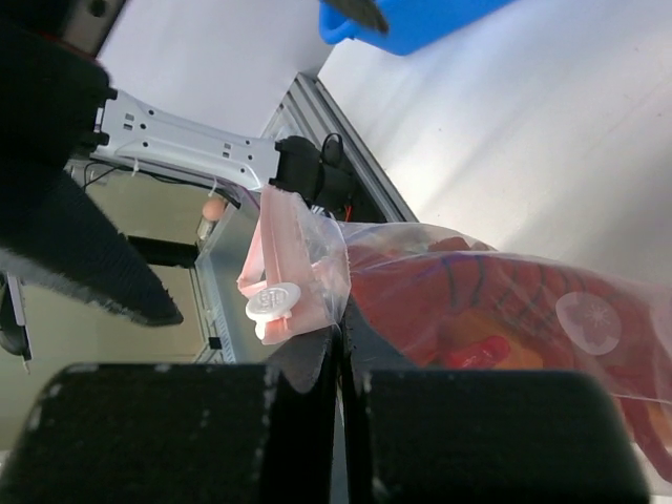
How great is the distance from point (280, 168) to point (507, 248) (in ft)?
0.937

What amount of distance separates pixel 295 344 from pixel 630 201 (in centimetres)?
37.1

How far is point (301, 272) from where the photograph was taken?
0.396 feet

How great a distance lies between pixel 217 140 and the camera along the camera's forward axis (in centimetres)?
47.0

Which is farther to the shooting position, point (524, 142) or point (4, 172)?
point (524, 142)

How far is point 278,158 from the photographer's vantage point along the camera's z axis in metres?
0.516

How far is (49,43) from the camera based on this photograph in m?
0.126

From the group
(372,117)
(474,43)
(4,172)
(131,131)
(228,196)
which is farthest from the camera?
(228,196)

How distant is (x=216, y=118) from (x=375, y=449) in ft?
2.807

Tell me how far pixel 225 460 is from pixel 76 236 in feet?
0.382

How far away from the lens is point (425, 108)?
0.541 m

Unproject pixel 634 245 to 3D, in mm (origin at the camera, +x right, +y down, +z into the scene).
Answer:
(250, -8, 345)

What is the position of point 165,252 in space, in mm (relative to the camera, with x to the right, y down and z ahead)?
(-438, -6, 1022)

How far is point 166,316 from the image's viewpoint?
0.400 feet

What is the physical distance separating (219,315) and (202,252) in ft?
0.665

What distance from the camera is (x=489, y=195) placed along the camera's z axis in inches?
17.88

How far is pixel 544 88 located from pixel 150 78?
618 millimetres

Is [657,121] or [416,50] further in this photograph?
[416,50]

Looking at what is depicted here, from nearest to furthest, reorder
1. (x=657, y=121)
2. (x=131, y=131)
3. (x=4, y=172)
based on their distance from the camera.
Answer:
1. (x=4, y=172)
2. (x=657, y=121)
3. (x=131, y=131)

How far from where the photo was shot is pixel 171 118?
441 millimetres

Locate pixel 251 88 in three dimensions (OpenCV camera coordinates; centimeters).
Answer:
(-17.1, -31.8, 78.2)

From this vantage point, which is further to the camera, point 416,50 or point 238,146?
point 416,50

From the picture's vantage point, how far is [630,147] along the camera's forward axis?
1.171 ft
